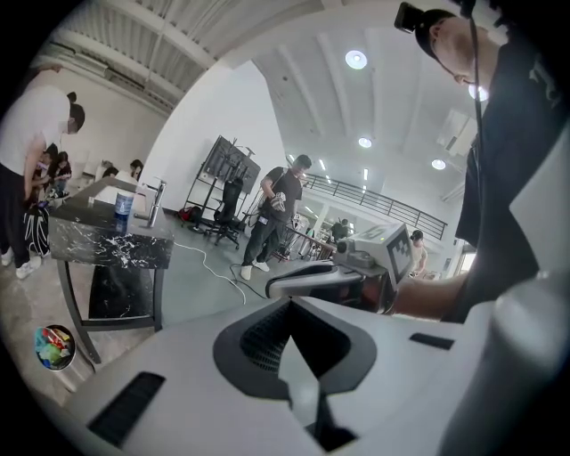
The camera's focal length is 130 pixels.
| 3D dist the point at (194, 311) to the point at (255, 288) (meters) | 0.75 |
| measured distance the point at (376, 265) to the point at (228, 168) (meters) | 2.72 |
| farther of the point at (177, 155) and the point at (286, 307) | point at (177, 155) |
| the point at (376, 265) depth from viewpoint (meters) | 0.14 |
